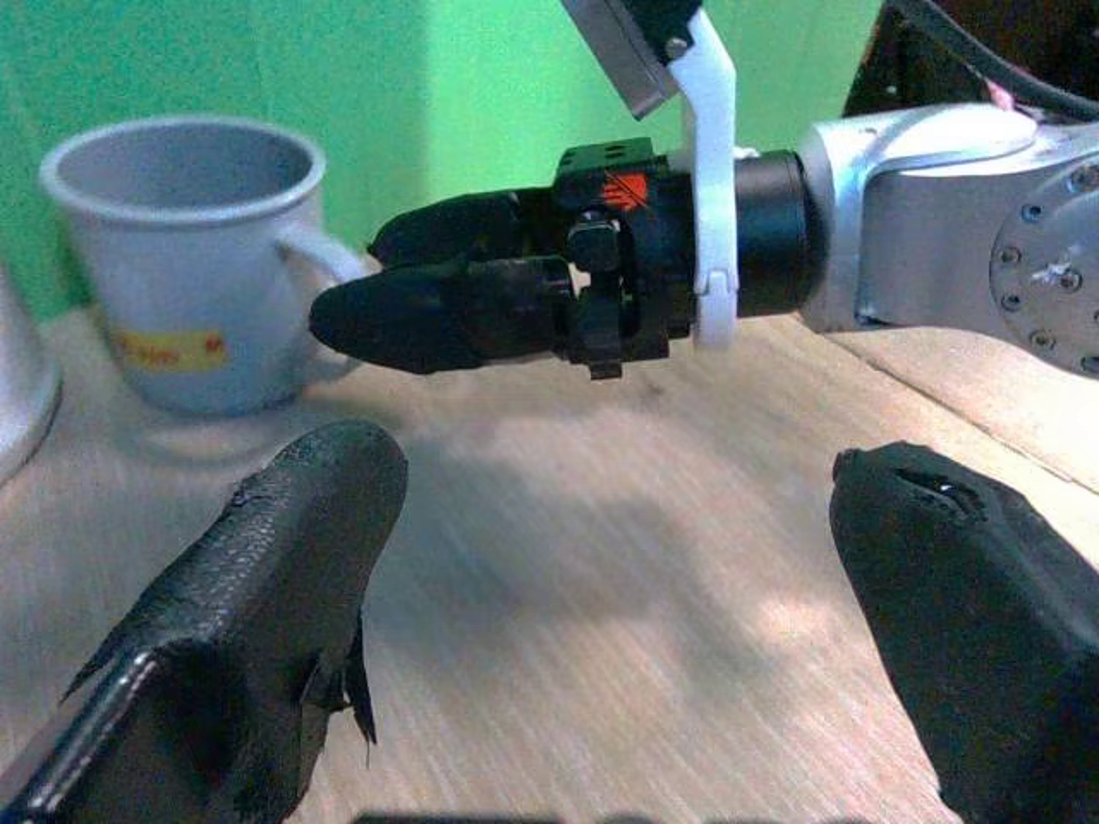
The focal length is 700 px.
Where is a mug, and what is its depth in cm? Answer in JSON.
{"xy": [181, 258], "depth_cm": 20.1}
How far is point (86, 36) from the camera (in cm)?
23.0
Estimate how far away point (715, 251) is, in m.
0.175
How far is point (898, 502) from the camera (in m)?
0.085
